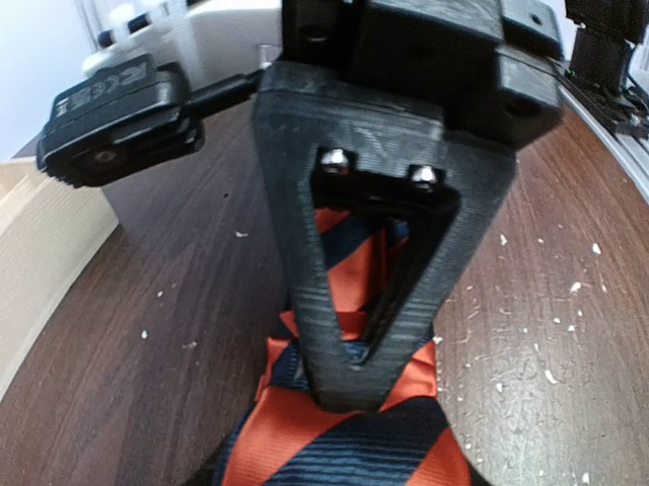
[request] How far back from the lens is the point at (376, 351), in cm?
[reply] I'd say 8.0 cm.
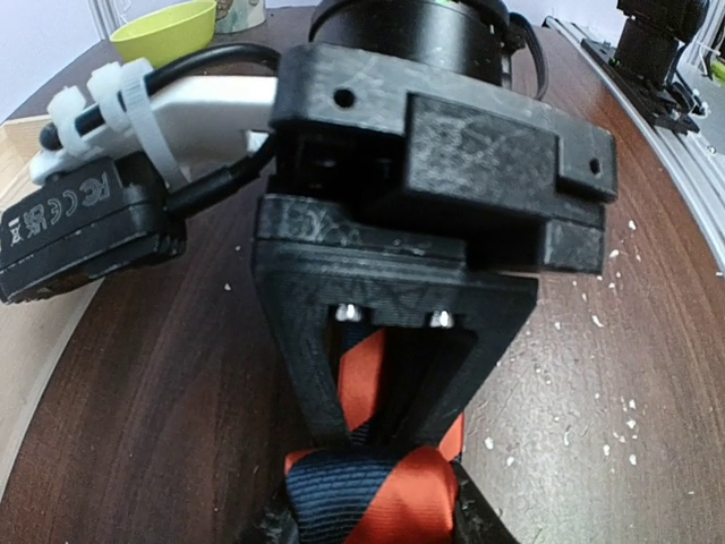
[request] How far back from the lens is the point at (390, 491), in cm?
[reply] I'd say 6.8 cm.
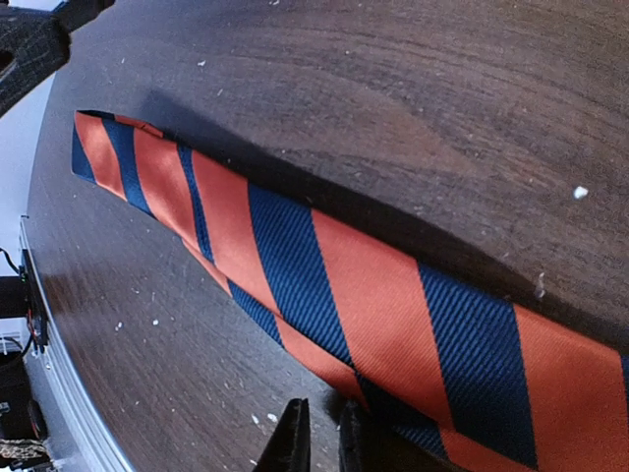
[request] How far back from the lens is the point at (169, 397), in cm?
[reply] I'd say 14.9 cm.
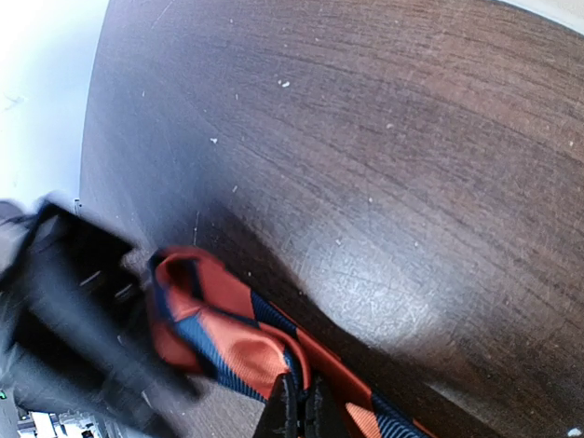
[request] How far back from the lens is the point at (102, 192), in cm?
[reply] I'd say 32.9 cm.
